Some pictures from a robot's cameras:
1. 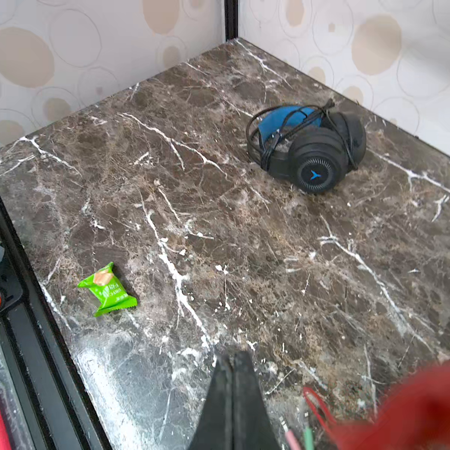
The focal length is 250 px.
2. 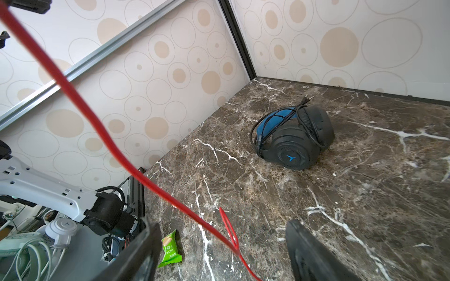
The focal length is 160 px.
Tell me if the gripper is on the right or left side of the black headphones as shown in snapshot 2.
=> left
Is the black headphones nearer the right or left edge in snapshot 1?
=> right
